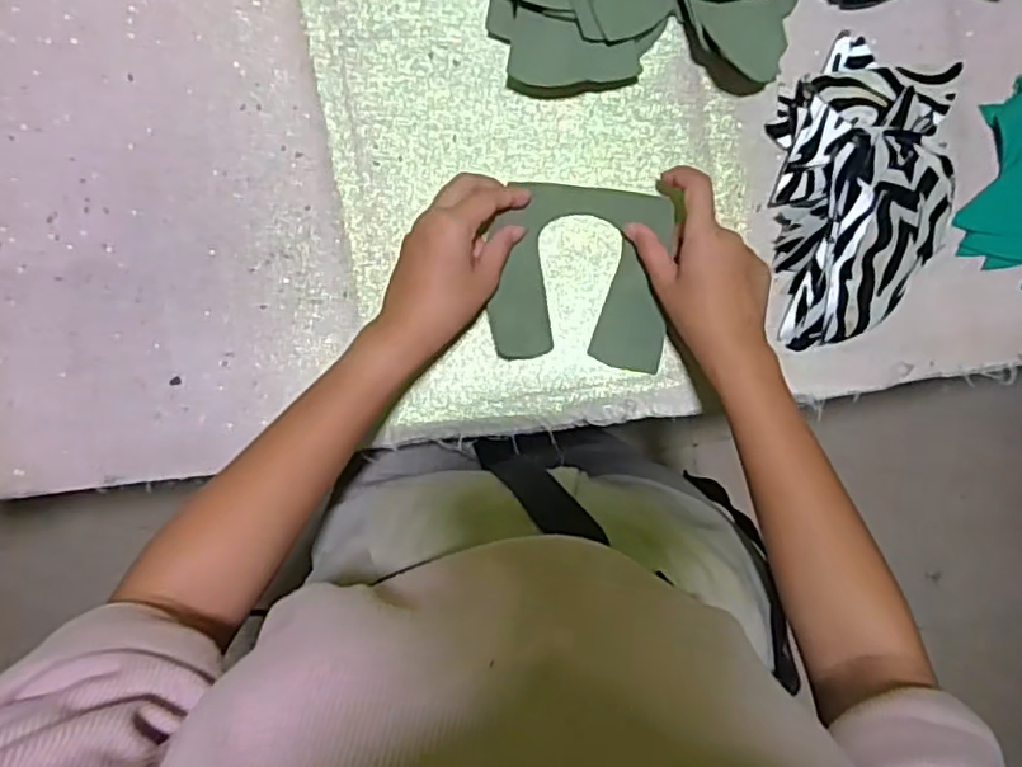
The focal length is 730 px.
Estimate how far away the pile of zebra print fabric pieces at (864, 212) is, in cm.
49.6
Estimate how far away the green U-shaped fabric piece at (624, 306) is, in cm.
50.7
